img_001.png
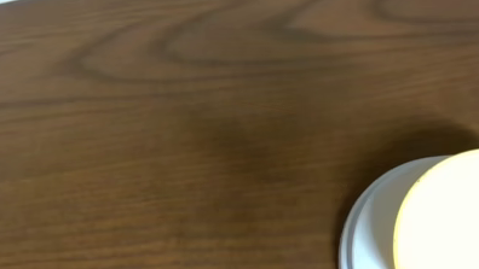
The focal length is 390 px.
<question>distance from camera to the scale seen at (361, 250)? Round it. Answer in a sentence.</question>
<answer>The distance between the lens and the scale seen at (361, 250) is 25 cm.</answer>
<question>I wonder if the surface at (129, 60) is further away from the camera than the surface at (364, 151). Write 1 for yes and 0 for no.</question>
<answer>1</answer>
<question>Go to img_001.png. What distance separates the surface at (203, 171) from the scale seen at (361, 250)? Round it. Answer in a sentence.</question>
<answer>The direct distance between the surface at (203, 171) and the scale seen at (361, 250) works out to 13 cm.</answer>
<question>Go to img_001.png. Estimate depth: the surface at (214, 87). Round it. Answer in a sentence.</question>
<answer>Relative to the camera, the surface at (214, 87) sits at a depth of 35 cm.</answer>
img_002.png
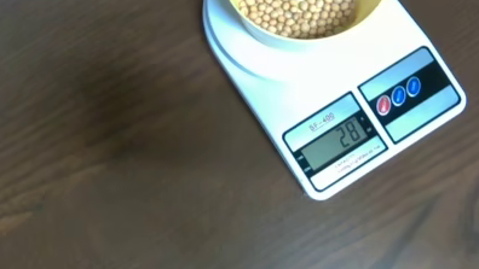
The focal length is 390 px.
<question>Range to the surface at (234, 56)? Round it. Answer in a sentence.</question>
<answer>From the lens, the surface at (234, 56) is about 32 cm away.</answer>
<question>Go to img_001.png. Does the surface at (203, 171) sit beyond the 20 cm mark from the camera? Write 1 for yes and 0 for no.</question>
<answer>1</answer>
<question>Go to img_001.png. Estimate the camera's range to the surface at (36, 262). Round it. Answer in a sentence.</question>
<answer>From the lens, the surface at (36, 262) is about 29 cm away.</answer>
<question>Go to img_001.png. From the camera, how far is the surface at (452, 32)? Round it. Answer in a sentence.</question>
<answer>Measured from the camera, the surface at (452, 32) is 36 cm away.</answer>
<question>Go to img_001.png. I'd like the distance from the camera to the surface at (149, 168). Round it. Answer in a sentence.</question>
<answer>The photo places the surface at (149, 168) at a depth of 32 cm.</answer>
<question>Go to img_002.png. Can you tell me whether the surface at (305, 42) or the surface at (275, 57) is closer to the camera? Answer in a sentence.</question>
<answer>Of the surface at (305, 42) and the surface at (275, 57), the shallower in depth is the surface at (305, 42).</answer>
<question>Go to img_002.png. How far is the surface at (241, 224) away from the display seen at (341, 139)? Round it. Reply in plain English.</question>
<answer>Straight-line distance, the surface at (241, 224) to the display seen at (341, 139): 10 cm.</answer>
